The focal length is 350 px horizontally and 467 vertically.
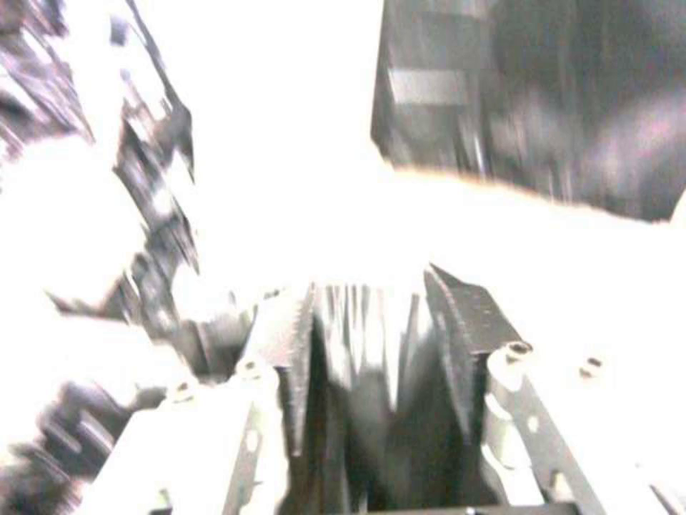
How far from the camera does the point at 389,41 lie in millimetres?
406

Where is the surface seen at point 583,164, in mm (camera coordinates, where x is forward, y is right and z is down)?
(330, 232, -70)

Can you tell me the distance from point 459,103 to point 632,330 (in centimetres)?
27.9

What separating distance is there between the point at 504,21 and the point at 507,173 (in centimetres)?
11.7

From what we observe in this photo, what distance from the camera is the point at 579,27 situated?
1.029ft

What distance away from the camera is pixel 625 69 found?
0.295 metres

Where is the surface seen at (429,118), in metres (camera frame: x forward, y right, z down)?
(0.413, 0.103, -0.128)

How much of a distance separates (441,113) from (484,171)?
0.070m

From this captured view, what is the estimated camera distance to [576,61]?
1.047 ft

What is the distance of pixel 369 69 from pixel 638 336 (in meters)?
0.420

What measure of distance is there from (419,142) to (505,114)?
98mm

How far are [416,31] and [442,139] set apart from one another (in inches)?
3.78

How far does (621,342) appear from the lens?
40.1cm

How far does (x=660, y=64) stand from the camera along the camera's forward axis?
278mm

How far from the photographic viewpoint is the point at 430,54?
0.392 m

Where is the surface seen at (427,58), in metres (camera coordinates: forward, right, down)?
(0.394, 0.097, -0.174)

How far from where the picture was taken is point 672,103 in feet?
0.907

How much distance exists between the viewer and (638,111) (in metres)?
0.293
